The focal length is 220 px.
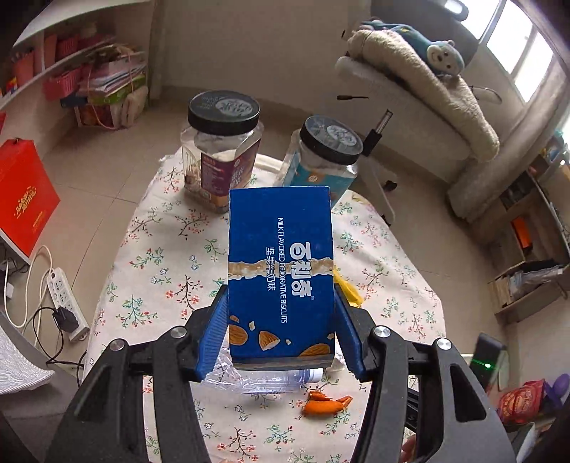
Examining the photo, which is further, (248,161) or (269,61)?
(269,61)

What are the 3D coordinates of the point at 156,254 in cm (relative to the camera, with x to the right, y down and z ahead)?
(-17.8, 2.6, 27.9)

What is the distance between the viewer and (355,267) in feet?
1.187

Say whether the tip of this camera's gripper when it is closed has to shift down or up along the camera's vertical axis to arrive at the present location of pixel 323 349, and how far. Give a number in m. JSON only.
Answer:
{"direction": "down", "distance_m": 0.023}

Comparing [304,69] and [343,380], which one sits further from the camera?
[304,69]

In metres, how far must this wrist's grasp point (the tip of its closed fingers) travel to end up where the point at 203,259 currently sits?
0.201

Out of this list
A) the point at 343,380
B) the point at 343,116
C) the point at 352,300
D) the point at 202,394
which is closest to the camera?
the point at 202,394

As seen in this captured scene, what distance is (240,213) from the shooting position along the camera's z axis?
112mm

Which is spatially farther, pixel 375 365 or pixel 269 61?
pixel 269 61

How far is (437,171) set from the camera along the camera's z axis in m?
1.209

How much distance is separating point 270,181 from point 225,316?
34.0 centimetres

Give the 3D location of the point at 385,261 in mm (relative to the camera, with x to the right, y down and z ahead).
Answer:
(206, 50, 393)

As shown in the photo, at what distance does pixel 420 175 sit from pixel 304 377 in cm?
150.4

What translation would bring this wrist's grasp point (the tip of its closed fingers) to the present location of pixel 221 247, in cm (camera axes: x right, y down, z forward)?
(-8.5, -1.8, 18.2)

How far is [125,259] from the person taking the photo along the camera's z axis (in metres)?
0.256

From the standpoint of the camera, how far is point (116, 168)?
24.97 inches

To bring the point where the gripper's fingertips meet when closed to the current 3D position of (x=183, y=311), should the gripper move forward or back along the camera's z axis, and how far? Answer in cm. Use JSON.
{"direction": "forward", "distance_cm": 12.1}

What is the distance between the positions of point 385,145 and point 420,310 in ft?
3.657

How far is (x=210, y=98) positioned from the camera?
0.235m

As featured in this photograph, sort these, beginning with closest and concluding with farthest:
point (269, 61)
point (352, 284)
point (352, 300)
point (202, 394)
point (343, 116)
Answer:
point (202, 394)
point (352, 300)
point (352, 284)
point (269, 61)
point (343, 116)

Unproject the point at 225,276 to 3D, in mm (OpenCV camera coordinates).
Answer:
(-76, 56, 294)

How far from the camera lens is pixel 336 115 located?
3.439ft

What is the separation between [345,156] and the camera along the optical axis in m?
0.267

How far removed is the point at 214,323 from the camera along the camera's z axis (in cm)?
8.7

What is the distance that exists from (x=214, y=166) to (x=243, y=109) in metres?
0.081

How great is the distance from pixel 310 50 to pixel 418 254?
1075 mm

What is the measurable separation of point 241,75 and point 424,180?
1.328 m
